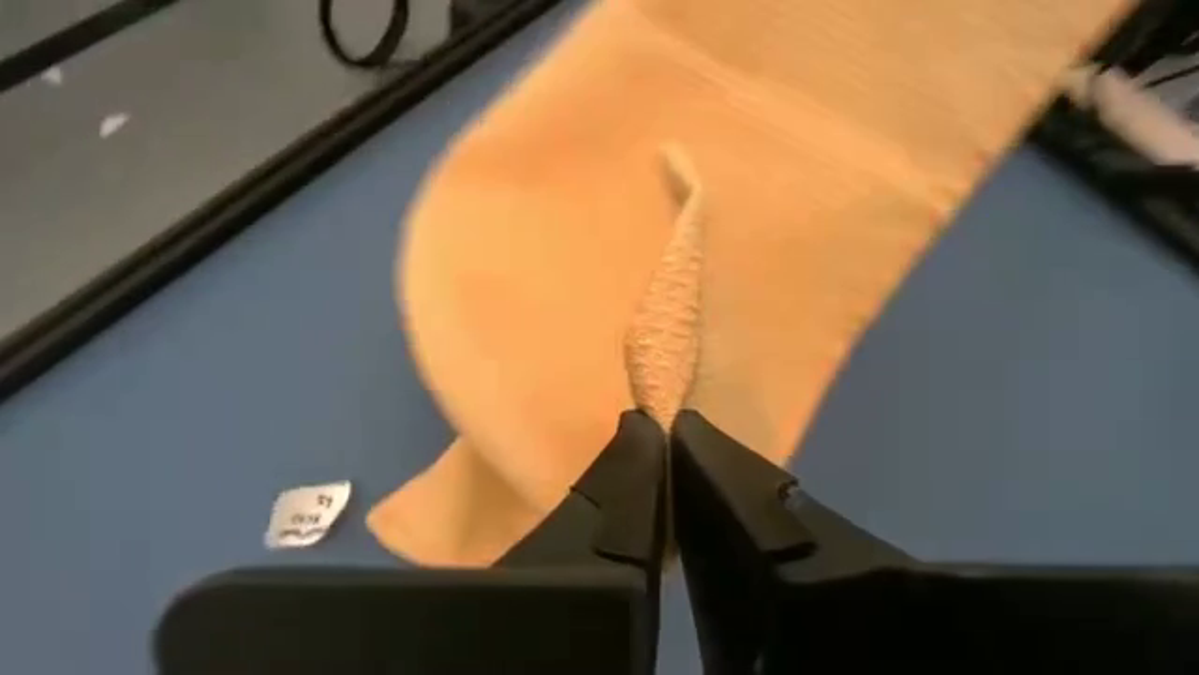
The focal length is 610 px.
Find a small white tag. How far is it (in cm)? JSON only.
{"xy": [308, 514], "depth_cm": 35.5}
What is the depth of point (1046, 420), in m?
0.49
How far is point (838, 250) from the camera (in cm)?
18.8
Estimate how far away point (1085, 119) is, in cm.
58.4
